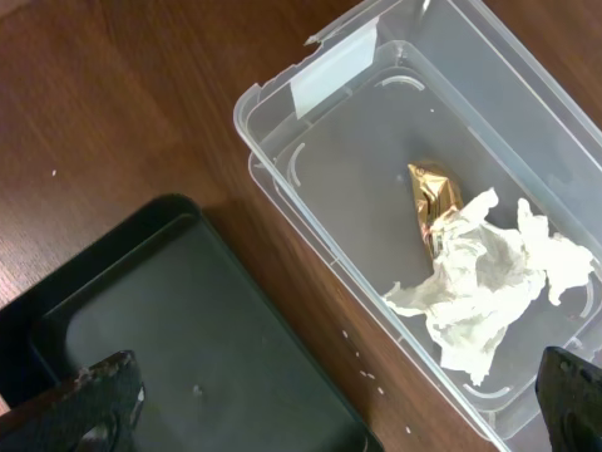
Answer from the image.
**Question:** With sorted(objs, key=lambda o: o.x), would the gold wrapper appear before or after a detection at the image's centre column?
**Answer:** after

**Question:** Which half of the photo should I crop off to keep the part of the shallow black tray @ 154,295, left or right?
**Answer:** right

